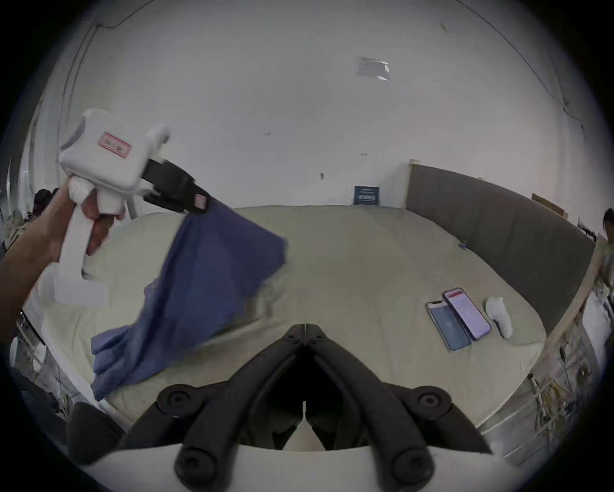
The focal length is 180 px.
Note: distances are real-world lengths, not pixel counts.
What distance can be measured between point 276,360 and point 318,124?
46.49 inches

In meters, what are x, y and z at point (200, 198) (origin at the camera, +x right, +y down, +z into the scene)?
(-0.149, -0.067, 0.222)

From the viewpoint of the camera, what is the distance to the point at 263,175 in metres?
1.079

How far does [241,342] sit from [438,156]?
5.122 feet

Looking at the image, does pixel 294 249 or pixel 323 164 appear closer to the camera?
pixel 294 249

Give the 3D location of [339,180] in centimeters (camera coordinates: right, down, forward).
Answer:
(21.0, -42.6, 111.3)

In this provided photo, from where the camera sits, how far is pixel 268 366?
0.218 ft

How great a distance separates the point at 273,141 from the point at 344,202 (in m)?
0.607

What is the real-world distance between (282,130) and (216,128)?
1.419ft

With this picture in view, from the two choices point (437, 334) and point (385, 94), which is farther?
point (385, 94)

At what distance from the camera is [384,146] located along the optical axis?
100.7cm

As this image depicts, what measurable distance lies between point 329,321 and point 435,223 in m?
0.770

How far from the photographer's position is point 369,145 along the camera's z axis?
1.008 meters

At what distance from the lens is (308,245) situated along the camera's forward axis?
0.629m

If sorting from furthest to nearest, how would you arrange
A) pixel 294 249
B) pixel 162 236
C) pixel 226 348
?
pixel 162 236, pixel 294 249, pixel 226 348

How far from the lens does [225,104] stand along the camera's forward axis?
2.766 ft

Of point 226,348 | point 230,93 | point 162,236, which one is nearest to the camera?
point 226,348

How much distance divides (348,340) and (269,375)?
29.1 centimetres

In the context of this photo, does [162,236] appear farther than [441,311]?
Yes

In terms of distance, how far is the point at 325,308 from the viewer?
380mm

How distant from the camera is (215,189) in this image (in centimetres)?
109.7

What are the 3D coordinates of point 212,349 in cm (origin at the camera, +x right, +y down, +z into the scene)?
(-17.7, 19.2, 27.4)

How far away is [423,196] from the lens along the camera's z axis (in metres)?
0.868
